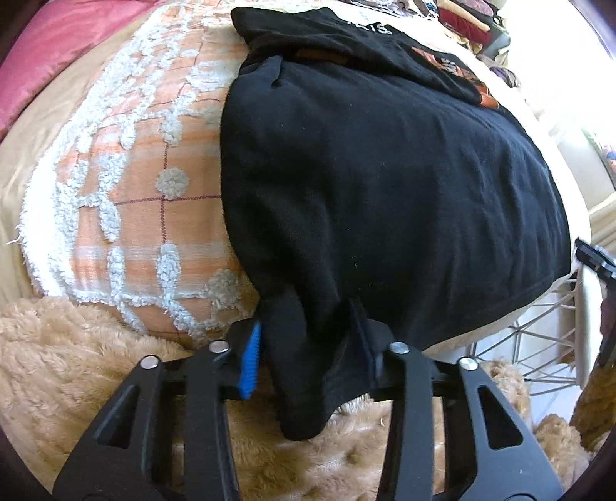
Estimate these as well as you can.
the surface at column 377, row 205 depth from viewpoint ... 0.113 m
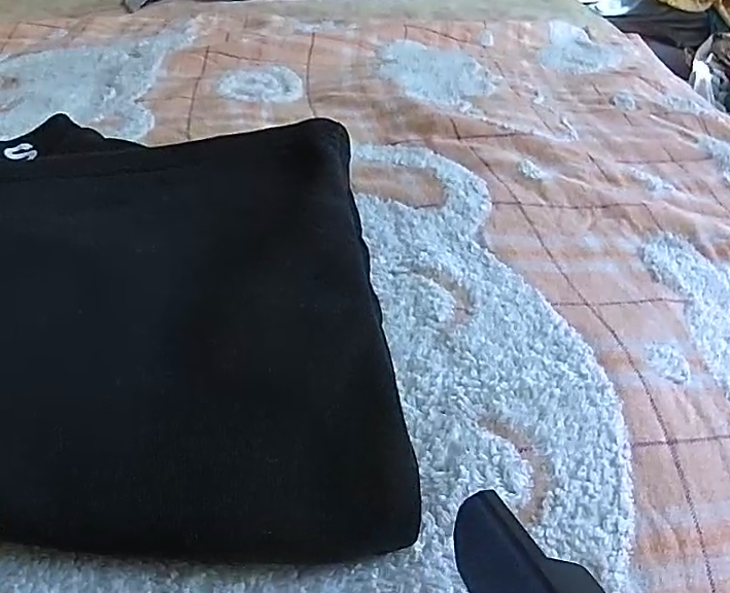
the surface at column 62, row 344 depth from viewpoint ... 0.194 m
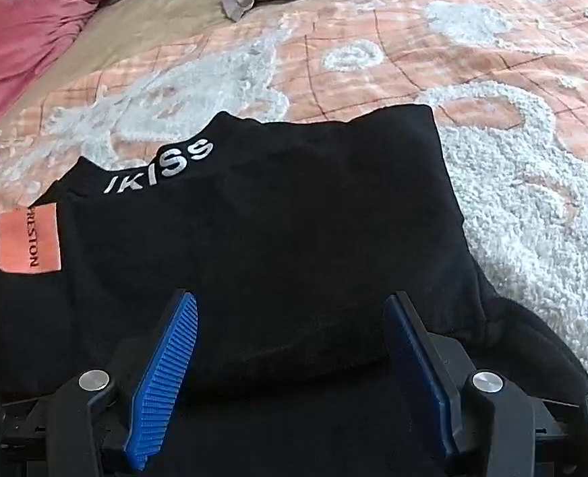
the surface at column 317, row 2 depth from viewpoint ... 0.545 m
